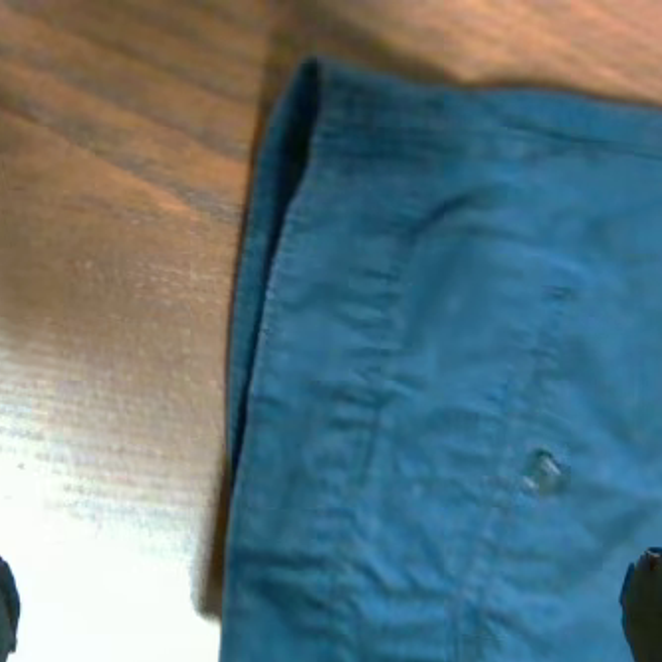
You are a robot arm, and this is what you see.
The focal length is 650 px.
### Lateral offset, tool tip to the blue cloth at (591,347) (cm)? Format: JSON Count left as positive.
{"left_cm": -11.4}

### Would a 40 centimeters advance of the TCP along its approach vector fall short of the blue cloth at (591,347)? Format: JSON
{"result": false}

